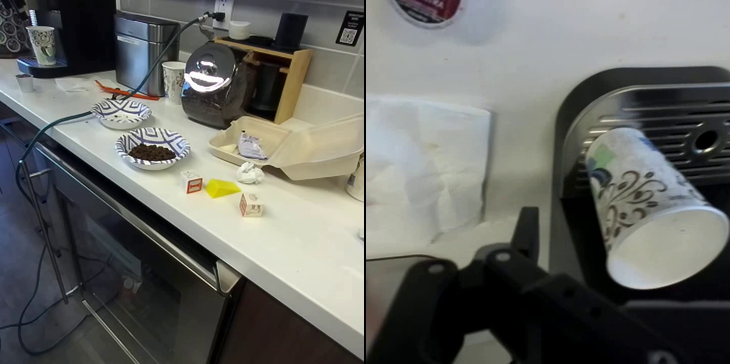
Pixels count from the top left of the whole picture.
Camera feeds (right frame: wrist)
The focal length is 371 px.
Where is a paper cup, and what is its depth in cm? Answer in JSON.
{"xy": [645, 202], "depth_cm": 24.3}
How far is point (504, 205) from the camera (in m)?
0.41
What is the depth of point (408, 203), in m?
0.37
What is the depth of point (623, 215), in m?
0.25
